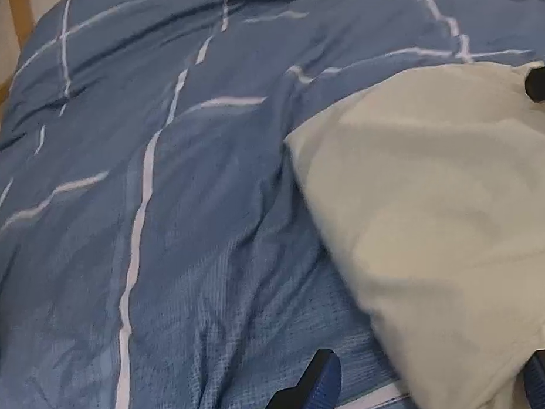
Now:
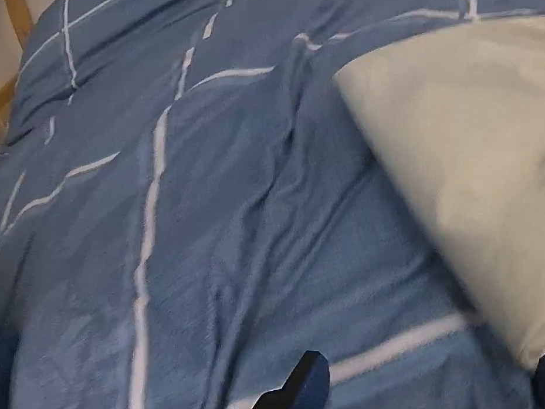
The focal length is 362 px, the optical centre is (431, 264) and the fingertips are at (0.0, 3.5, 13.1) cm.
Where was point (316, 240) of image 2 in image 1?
[303, 283]
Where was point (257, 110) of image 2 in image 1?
[247, 142]
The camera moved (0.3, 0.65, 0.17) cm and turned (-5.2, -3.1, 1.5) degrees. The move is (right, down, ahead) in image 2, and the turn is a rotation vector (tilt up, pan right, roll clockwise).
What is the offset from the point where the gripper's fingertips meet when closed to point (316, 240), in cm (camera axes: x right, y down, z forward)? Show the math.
Match in image 1: (303, 283)
Lens distortion: too large to triangulate
Depth ≈ 16.3 cm
Right of the camera ≈ -5.4 cm
Down from the camera ≈ -1.1 cm
Offset = (right, down, depth) − fingertips = (-5.4, -1.1, 16.3) − (0.0, 3.5, 13.1) = (-5.4, -4.6, 3.2) cm
Between the fingers? no
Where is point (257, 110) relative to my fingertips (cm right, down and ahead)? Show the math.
Match in image 1: (247, 142)
Lens distortion: too large to triangulate
Depth ≈ 22.0 cm
Right of the camera ≈ -12.4 cm
Down from the camera ≈ -11.0 cm
Offset = (right, down, depth) − fingertips = (-12.4, -11.0, 22.0) − (0.0, 3.5, 13.1) = (-12.4, -14.5, 8.9) cm
Between the fingers? no
